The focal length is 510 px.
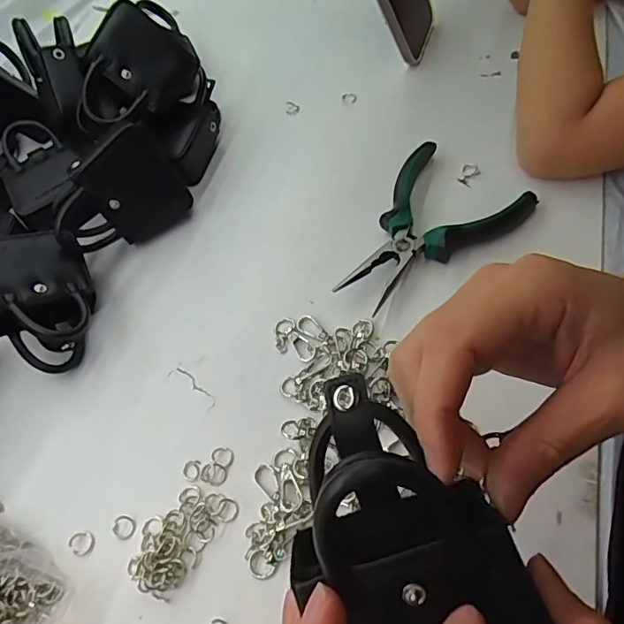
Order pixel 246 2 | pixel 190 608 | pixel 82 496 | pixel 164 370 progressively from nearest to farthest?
pixel 190 608 → pixel 82 496 → pixel 164 370 → pixel 246 2

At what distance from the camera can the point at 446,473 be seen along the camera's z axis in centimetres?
15.2

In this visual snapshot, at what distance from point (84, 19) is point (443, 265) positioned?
53.2 centimetres

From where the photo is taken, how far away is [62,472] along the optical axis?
0.326 metres

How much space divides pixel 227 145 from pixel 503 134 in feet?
0.775

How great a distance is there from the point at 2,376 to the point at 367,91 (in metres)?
0.385

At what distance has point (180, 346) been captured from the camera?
362mm

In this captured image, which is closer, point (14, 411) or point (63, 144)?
point (14, 411)

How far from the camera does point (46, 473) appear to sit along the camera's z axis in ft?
1.069

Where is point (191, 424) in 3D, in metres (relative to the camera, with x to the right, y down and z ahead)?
(-0.078, 0.073, 0.329)

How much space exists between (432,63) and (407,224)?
21.2cm

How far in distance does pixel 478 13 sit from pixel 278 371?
1.314ft

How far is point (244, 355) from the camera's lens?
13.82 inches

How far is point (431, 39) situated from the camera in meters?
0.498

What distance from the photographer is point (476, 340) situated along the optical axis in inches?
6.18

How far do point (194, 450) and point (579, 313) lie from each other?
9.42 inches

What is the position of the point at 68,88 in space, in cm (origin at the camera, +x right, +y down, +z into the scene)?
(-19.4, -17.8, 40.8)

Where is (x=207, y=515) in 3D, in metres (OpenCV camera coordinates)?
(-0.061, 0.119, 0.297)

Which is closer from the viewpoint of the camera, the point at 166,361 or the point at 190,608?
the point at 190,608

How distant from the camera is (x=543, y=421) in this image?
0.165 m

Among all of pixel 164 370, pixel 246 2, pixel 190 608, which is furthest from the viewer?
pixel 246 2

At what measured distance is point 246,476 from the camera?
1.007 feet

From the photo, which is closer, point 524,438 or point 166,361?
point 524,438
